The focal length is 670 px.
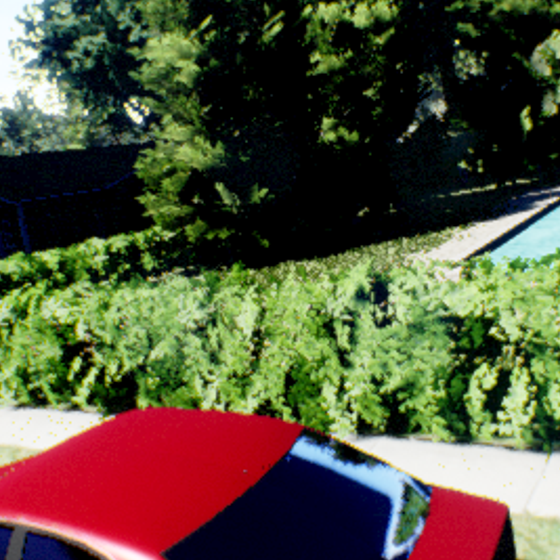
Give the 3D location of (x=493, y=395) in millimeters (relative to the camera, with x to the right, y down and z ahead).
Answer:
(2588, 1359, 8048)

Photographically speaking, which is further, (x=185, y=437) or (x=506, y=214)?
(x=506, y=214)

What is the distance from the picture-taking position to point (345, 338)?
24.0 ft

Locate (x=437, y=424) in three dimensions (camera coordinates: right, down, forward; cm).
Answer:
(169, 151, 718)

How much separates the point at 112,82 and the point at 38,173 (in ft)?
44.4

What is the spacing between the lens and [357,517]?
11.3 ft

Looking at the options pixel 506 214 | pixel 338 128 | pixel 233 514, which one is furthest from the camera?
pixel 338 128

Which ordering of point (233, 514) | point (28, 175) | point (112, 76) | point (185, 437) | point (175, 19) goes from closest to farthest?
1. point (233, 514)
2. point (185, 437)
3. point (175, 19)
4. point (28, 175)
5. point (112, 76)

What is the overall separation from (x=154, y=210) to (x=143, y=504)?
20246 mm

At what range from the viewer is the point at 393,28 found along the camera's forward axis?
31511mm

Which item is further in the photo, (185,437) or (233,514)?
(185,437)

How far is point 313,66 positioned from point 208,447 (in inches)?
983

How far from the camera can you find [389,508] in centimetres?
356

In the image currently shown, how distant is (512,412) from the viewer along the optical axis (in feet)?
20.8

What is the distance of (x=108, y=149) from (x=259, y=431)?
34.7 metres

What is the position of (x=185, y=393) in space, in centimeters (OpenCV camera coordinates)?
(-119, 142, 887)

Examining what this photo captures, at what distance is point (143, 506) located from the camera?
3.42 meters

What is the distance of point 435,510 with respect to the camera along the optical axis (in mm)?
3612

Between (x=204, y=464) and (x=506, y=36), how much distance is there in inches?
1442

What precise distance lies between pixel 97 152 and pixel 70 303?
27.9 m

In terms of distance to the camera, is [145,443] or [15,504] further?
[145,443]

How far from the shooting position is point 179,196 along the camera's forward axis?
72.9 feet

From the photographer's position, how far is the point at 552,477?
5.91 m
